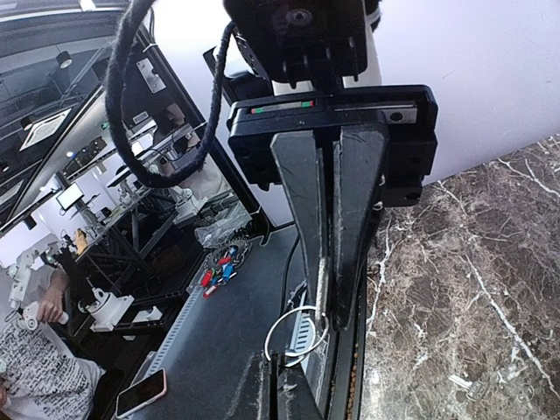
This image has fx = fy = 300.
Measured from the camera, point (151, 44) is 64.5 centimeters away.
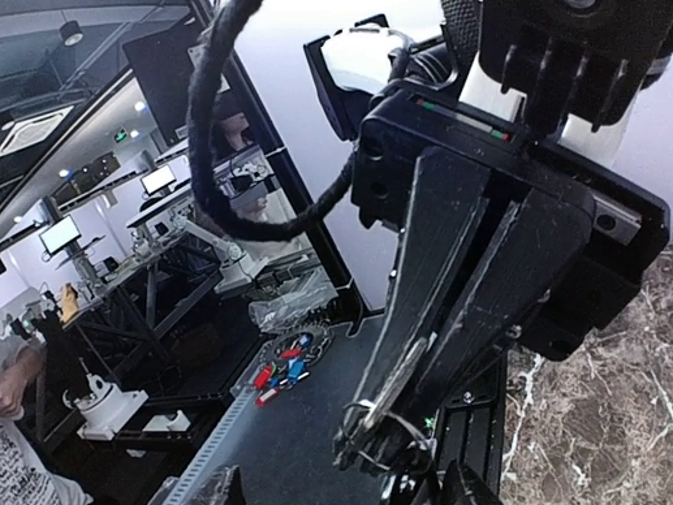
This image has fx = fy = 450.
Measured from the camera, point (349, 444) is 9.1 centimeters away.
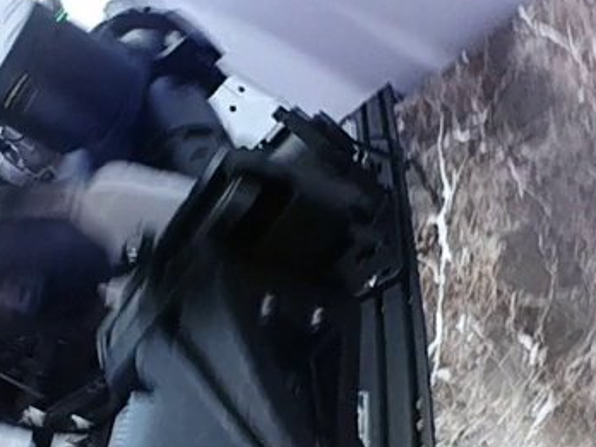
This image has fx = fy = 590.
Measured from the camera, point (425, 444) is 38.7 centimeters away.
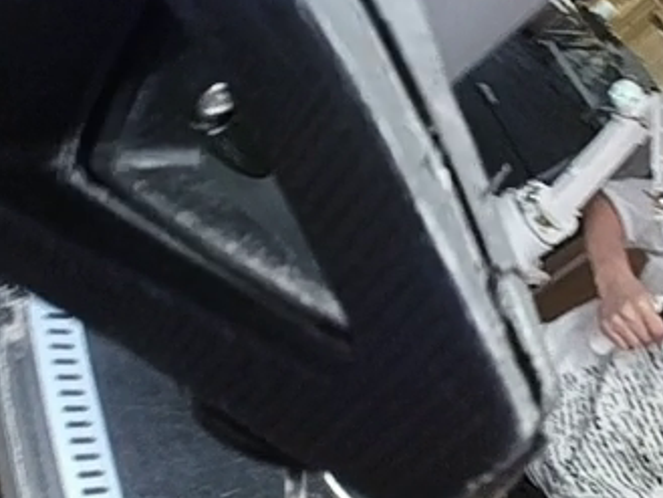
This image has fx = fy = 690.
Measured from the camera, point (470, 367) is 6.3 centimeters away.
